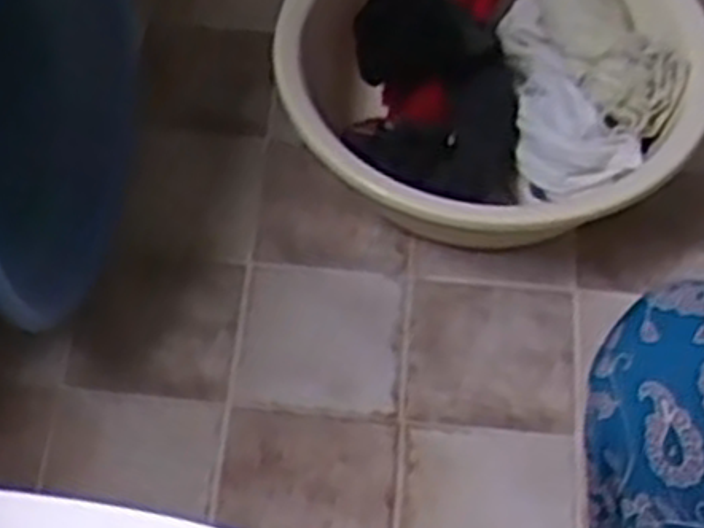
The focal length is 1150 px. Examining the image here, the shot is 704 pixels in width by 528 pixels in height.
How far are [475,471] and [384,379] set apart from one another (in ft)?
0.373

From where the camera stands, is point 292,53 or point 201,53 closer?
point 292,53

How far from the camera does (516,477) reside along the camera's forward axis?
0.971m

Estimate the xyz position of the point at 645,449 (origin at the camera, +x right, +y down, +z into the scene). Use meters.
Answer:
(0.133, 0.084, 0.528)

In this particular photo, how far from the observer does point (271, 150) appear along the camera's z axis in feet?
3.739

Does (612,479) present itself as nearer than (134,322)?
Yes

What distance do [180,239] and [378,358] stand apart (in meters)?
0.223

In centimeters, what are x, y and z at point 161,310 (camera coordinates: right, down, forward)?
(-17.3, 4.2, 103.6)

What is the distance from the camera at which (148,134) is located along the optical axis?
1.128 meters

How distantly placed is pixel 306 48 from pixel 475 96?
0.160m

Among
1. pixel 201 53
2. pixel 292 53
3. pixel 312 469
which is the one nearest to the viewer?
pixel 312 469

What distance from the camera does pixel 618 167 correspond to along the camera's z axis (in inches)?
41.19

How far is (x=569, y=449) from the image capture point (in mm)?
981

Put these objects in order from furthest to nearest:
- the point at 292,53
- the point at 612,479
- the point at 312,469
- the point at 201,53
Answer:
the point at 201,53
the point at 292,53
the point at 312,469
the point at 612,479

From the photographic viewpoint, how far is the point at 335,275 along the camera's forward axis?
106.5 centimetres

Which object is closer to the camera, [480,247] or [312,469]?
[312,469]

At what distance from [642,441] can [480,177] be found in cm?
56.9

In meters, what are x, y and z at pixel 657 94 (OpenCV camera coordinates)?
(0.266, -0.147, 1.051)

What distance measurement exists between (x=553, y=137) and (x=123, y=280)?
405mm

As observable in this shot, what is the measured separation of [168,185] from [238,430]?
27.4 centimetres

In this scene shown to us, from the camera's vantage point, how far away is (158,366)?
3.313ft

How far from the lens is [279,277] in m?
1.060

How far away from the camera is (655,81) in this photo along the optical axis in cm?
104.9
